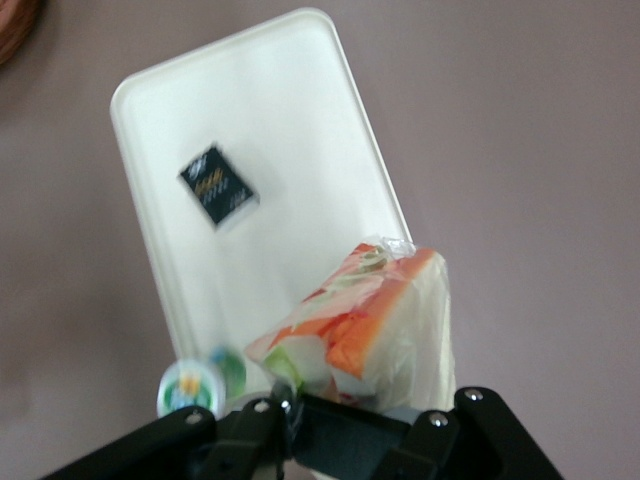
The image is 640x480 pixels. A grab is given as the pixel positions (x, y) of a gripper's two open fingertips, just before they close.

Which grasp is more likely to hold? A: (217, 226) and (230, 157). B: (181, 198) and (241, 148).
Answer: B

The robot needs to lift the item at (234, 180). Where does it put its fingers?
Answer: [[196, 211], [249, 167]]

